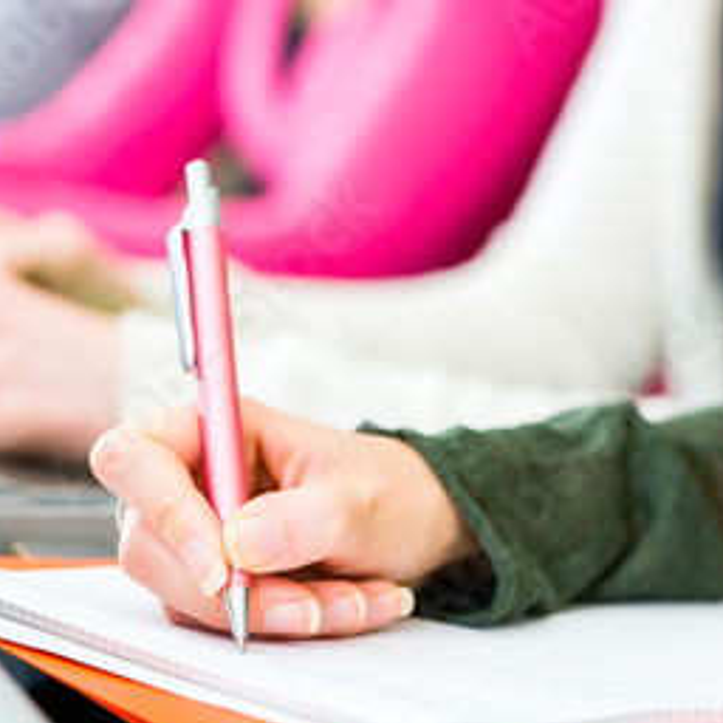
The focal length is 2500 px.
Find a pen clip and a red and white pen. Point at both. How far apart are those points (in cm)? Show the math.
Pen clip: at (182, 295), depth ≈ 69.9 cm
Red and white pen: at (213, 365), depth ≈ 70.3 cm
Difference across the image ≈ 2.1 cm
Depth difference = 70.3 − 69.9 = 0.4 cm
Distance = √(difference across the image² + depth difference²) = √(2.1² + 0.4²) = 2.1 cm
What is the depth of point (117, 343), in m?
1.04
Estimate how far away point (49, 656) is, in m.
0.68
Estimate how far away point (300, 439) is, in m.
0.75
